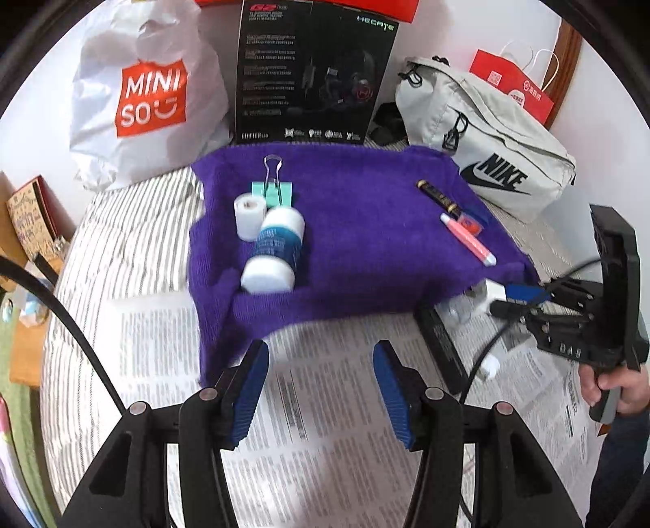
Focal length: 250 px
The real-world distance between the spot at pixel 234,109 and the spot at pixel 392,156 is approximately 24 centimetres.
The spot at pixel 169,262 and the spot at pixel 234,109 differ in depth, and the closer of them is the spot at pixel 169,262.
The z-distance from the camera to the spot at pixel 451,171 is 31 centimetres.
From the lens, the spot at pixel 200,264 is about 16 centimetres away.
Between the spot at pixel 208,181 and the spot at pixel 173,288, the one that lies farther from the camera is the spot at pixel 208,181.
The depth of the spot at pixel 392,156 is 30 centimetres.
